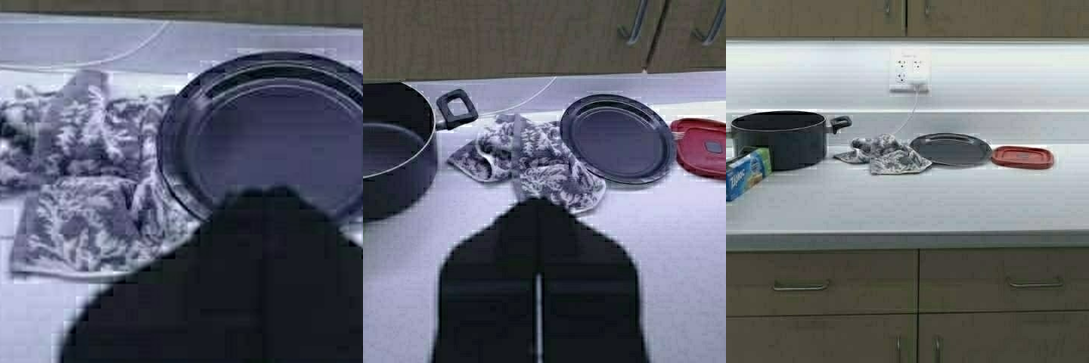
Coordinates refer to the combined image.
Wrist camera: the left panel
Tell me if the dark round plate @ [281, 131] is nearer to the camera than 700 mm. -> no
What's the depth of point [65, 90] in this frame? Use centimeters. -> ~88 cm
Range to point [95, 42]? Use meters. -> ~0.96 m
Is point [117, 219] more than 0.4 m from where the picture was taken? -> yes
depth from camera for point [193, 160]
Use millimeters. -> ~868 mm
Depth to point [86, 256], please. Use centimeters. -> ~81 cm
